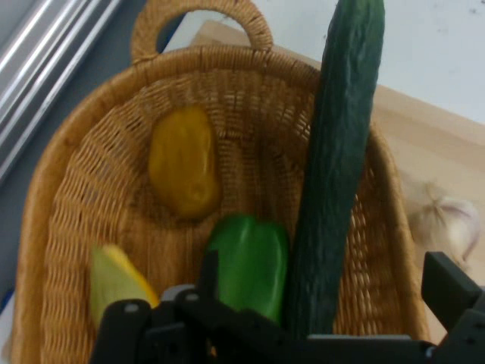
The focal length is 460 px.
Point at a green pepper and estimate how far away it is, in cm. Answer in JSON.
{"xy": [245, 266], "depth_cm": 31.1}
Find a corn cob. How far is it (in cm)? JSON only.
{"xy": [117, 285], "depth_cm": 32.3}
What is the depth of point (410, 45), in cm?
43.9
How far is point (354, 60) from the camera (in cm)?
29.8
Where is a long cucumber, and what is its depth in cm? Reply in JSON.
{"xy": [341, 152], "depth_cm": 29.5}
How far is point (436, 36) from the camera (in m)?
0.442
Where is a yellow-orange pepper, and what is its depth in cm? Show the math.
Location: (182, 163)
Endpoints: (176, 109), (189, 219)
Apparent size = sqrt((189 - 176)^2 + (219 - 109)^2) = 111 px
Physical size ≈ 8.8 cm
Depth = focal length * physical size / apparent size = 460 * 8.8 / 111 = 36.5 cm
